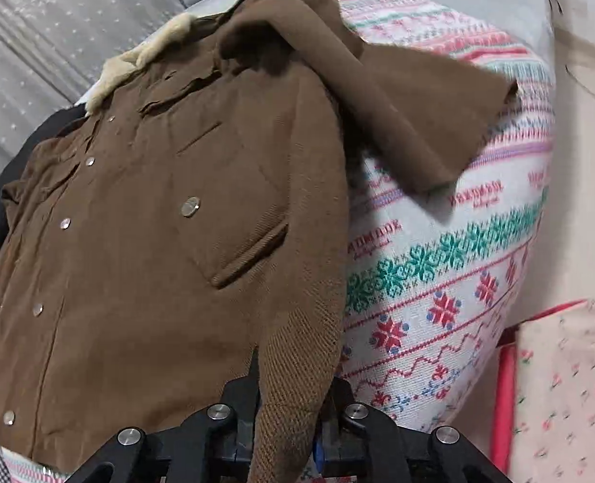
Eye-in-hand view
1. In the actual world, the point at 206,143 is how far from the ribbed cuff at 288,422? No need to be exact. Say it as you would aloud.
Nine inches.
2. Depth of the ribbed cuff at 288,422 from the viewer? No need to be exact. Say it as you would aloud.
Three inches.
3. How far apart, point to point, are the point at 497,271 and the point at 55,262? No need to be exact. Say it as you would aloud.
Sixteen inches.
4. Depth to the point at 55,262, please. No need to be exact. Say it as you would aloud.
Ten inches.
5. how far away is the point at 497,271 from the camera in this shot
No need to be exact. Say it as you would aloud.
Five inches.
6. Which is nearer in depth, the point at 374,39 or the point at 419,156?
The point at 419,156.
